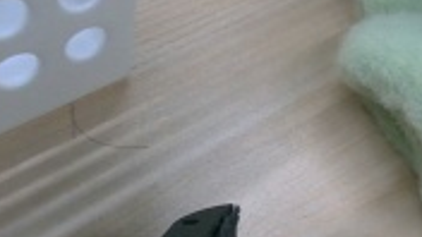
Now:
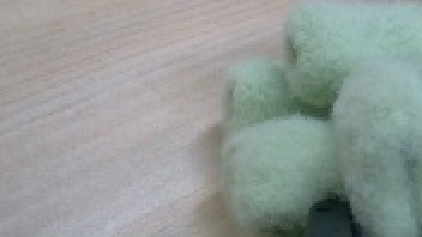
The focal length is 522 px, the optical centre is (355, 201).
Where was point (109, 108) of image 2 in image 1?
[268, 24]
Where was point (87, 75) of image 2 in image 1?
out of view
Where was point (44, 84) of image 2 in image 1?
[220, 7]
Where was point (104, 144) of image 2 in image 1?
[270, 50]
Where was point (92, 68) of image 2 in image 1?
out of view
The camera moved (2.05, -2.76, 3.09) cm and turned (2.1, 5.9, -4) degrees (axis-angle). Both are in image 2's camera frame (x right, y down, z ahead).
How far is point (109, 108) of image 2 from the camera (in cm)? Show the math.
Same point in image 1: (268, 24)
Lens distortion: small
Corrected for the turn = (268, 24) rotated by (-2.1, -5.9, 4) degrees = (225, 34)
Shift in x = 225 − 109 = 116 px
Pixels from centre = 225 − 355 = -130 px
Depth = (focal length × move right − pixels from centre × move ahead) ÷ shift = (522 × 2.05 − (-130) × 3.09) ÷ 116 = (1070.1 − (-401.7)) ÷ 116 = 1471.8 ÷ 116 = 12.7 cm
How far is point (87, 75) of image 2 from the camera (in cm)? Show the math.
Same point in image 1: out of view, so can't triangulate
Estimated depth ≈ 12.5 cm
